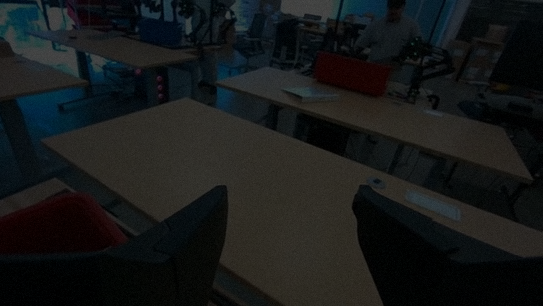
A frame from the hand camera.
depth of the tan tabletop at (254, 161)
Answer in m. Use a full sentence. The picture puts the tan tabletop at (254, 161) at a depth of 1.09 meters.
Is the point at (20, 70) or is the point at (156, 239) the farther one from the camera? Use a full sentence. Comparing the point at (156, 239) and the point at (20, 70), the more distant object is the point at (20, 70).
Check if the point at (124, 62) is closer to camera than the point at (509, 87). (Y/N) N
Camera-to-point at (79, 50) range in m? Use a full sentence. From the lens, the point at (79, 50) is about 2.77 meters away.
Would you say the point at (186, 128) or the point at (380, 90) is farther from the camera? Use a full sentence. Of the point at (186, 128) and the point at (380, 90), the more distant from the viewpoint is the point at (380, 90).
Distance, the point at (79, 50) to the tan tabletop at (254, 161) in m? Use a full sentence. The 3D distance between the point at (79, 50) and the tan tabletop at (254, 161) comes to 2.72 meters.
